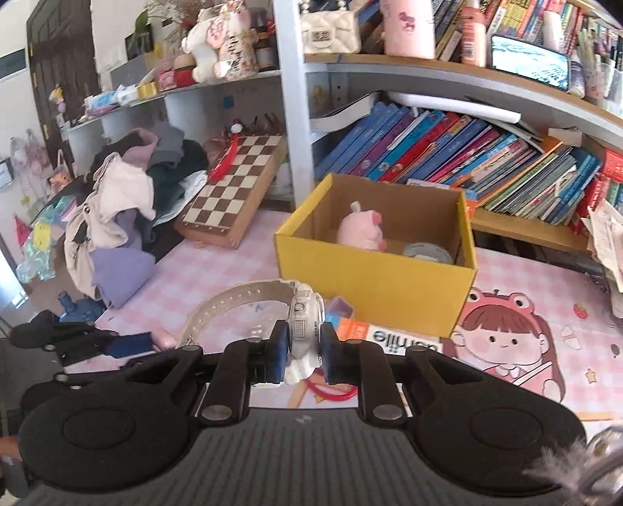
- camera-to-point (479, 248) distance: 0.49 meters
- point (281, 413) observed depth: 0.06 meters
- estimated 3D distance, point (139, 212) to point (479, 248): 0.68 meters
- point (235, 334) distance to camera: 0.38 meters
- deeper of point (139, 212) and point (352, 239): point (139, 212)
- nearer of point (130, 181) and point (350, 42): point (350, 42)
